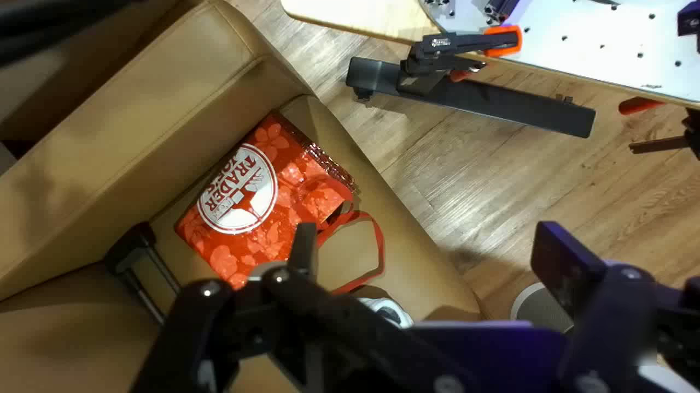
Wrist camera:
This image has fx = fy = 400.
### What distance separates the floor at (x=465, y=179) from the camera? In centimeters, please. Roughly is fine. Just the number.
121

### distance camera the point at (x=619, y=373)
In centimeters, please. Roughly is fine. Just the number.
7

### How far off is the red bag at (x=267, y=202) from whoever took this picture? In centimeters, please. Roughly is fine. Just the number.
71

